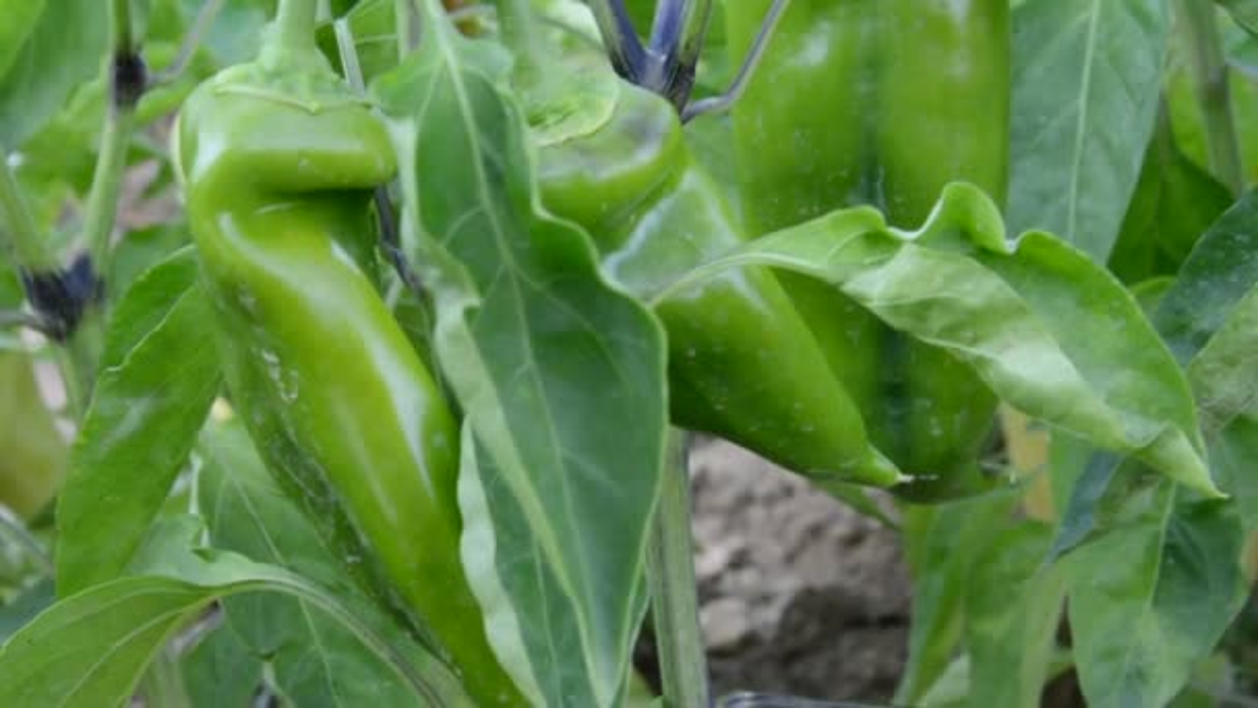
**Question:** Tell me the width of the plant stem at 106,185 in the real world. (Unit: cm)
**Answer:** ~0.9 cm

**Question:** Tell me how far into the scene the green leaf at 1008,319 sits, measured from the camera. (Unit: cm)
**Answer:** ~63.7 cm

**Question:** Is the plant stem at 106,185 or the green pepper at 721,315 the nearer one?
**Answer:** The green pepper

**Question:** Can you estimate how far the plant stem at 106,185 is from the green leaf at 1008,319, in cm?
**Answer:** ~31.0 cm

